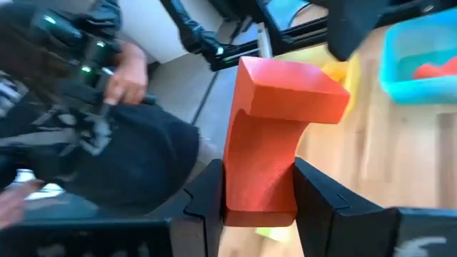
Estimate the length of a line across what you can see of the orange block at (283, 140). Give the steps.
Real size ≈ 6.3 cm
Edge pixels: (270, 226), (296, 63)
Size in pixels = √((296 − 270)² + (226 − 63)²) = 165 px
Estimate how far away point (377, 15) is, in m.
0.110
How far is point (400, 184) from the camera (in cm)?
31.8
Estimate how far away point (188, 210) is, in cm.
6.2
